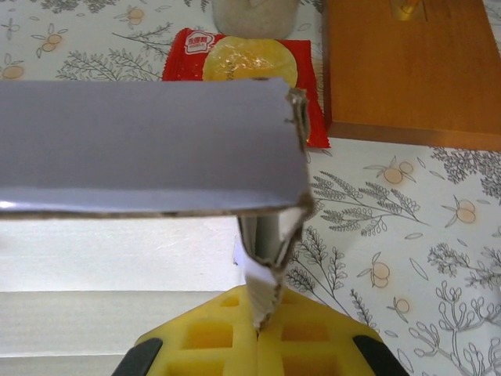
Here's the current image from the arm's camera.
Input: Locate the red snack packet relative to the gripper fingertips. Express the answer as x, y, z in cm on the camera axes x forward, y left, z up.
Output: (10.5, 3.5, 12.1)
